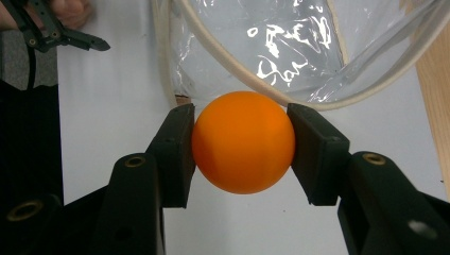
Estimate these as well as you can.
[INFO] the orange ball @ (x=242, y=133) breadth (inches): 1.6
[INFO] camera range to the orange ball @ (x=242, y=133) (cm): 8.8
